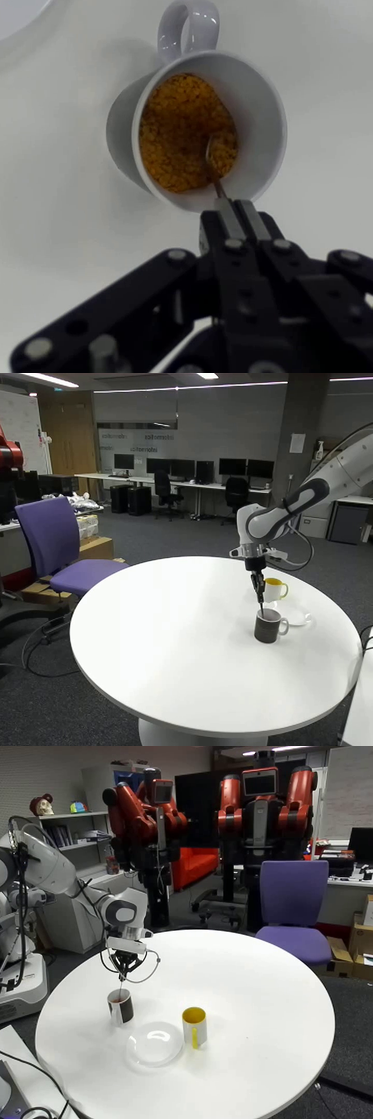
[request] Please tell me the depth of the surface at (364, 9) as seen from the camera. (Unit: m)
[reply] 0.345 m
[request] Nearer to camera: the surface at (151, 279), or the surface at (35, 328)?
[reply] the surface at (151, 279)
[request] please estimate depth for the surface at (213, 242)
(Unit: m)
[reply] 0.131 m
